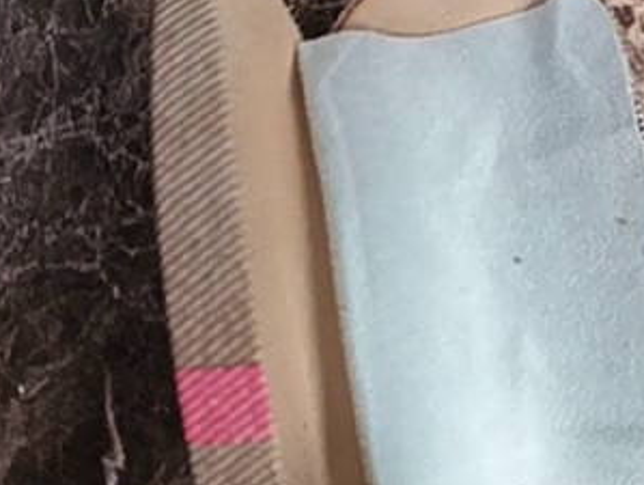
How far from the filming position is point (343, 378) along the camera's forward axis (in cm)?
12.9

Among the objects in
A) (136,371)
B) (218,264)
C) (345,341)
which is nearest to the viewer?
(218,264)

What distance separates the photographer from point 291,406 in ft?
0.33

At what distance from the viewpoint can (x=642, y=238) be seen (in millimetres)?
129

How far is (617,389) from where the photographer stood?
12.9 centimetres

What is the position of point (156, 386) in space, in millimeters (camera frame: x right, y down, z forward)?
(-36, 32, 157)

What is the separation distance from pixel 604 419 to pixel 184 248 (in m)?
0.09

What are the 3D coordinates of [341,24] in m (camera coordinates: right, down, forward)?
(0.004, -0.043, 0.142)

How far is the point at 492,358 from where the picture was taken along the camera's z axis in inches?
5.23

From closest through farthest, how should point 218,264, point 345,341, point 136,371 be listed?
1. point 218,264
2. point 345,341
3. point 136,371

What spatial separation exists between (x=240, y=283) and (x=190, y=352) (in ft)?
0.03

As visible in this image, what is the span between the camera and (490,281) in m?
0.13

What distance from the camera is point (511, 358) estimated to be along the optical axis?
133 millimetres

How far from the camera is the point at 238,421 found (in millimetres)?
86

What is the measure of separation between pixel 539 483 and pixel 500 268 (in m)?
0.04

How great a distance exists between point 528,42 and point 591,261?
43mm

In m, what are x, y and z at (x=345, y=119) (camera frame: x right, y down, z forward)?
(0.004, -0.023, 0.137)

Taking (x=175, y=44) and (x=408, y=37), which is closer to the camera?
(x=175, y=44)

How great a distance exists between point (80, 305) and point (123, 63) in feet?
0.18

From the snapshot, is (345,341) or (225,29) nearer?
(225,29)

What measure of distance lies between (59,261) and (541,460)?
109 millimetres

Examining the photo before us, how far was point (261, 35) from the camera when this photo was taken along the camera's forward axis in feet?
0.38
